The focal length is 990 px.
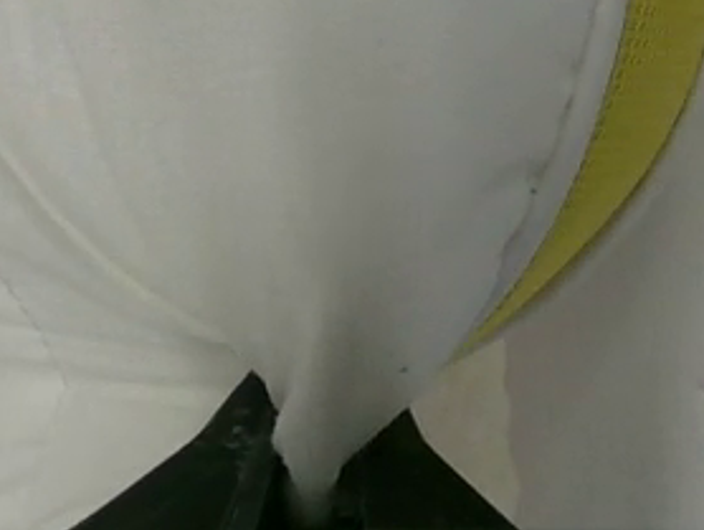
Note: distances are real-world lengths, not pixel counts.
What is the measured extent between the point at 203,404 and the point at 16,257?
1.94 inches

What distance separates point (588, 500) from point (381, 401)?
0.16 m

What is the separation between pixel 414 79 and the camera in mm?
163

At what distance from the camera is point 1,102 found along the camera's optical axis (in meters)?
0.19

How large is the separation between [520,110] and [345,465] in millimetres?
81

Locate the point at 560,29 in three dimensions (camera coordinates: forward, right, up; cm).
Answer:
(16.0, 3.4, 3.8)

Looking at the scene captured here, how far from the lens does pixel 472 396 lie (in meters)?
0.26

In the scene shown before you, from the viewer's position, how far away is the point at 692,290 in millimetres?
241

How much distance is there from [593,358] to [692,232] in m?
0.04

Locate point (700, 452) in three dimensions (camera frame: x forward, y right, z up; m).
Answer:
(0.251, 0.089, -0.048)

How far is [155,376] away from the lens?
0.662 feet

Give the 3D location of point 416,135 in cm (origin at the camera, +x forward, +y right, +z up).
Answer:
(16.3, 1.1, 2.1)

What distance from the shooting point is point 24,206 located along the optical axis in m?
0.20

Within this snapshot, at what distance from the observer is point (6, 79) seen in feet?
0.61

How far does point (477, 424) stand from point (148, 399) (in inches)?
3.69

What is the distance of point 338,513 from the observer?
0.298 ft

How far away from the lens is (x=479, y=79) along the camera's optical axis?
16.2 cm
